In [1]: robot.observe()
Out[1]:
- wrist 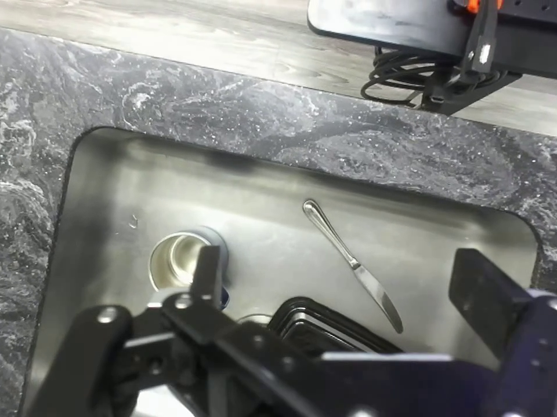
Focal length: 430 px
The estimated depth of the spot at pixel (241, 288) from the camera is 61.5 cm.
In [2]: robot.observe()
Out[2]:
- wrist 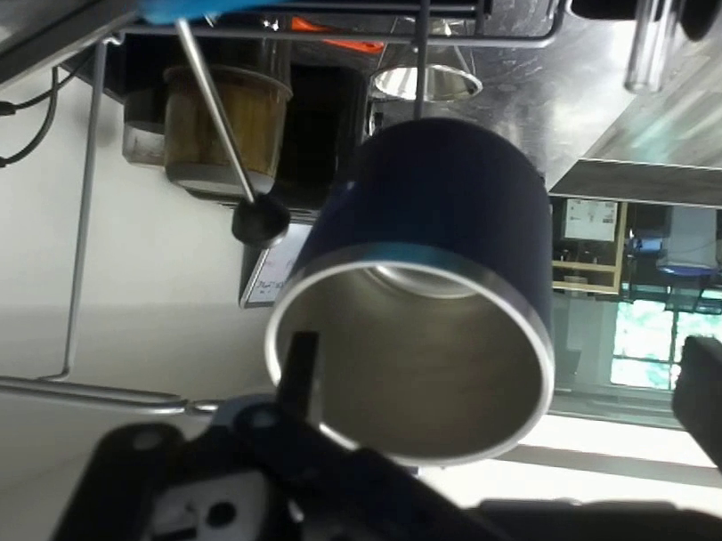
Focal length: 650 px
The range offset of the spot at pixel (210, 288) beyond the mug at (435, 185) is 90.3 cm.
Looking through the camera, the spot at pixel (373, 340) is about 25.7 cm away.
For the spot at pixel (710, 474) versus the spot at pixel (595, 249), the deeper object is the spot at pixel (595, 249).
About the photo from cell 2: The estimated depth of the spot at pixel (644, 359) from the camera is 519.6 cm.
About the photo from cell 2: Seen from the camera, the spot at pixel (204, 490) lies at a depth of 11.1 cm.
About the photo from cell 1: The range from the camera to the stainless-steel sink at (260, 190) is 60.6 cm.
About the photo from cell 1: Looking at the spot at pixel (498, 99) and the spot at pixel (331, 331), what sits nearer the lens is the spot at pixel (331, 331).
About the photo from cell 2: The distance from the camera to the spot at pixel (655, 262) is 516.6 cm.
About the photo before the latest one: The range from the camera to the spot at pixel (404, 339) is 61.0 cm.
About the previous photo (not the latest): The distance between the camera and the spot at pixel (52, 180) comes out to 47.1 cm.
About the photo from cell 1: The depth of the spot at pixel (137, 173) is 60.6 cm.
